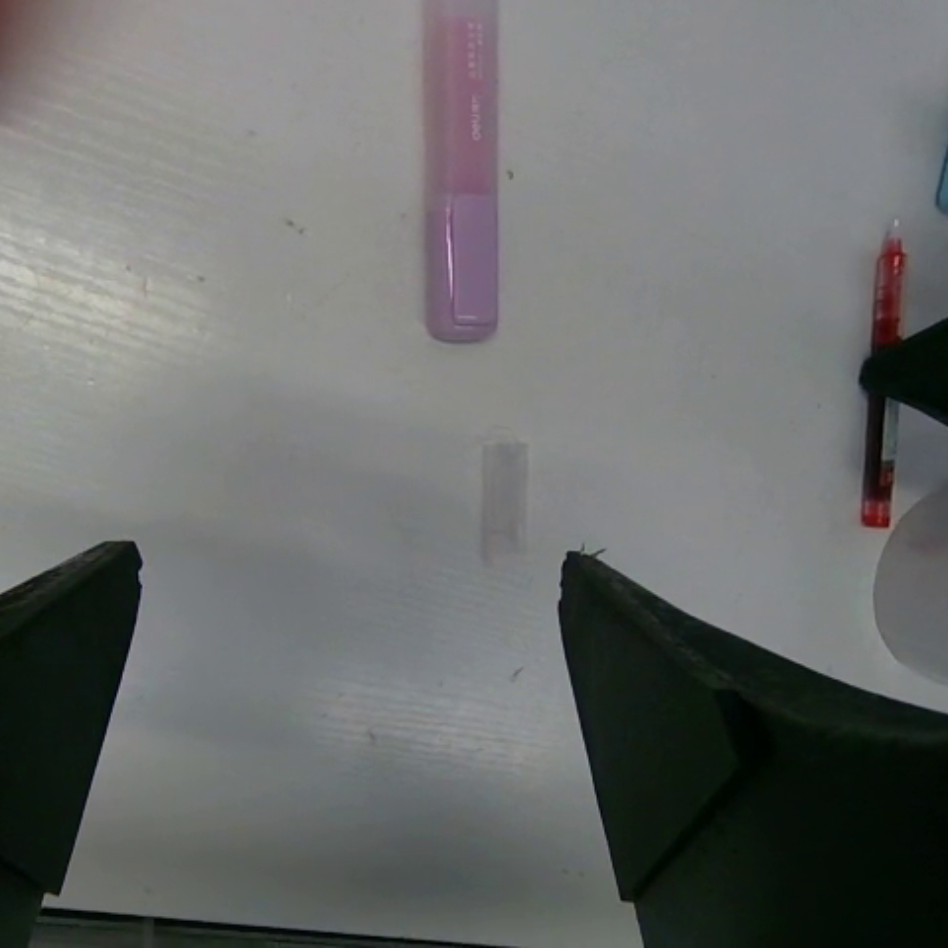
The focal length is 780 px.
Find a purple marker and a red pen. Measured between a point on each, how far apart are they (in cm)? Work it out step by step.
Purple marker: at (461, 44), depth ≈ 24.2 cm
Red pen: at (891, 267), depth ≈ 30.4 cm
Difference across the image ≈ 18.5 cm
Depth difference = 30.4 - 24.2 = 6.2 cm
Distance = √(difference across the image² + depth difference²) = √(18.5² + 6.2²) = 19.5 cm
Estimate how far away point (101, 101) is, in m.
0.229
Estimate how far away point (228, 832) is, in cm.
26.8
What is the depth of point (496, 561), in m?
0.281
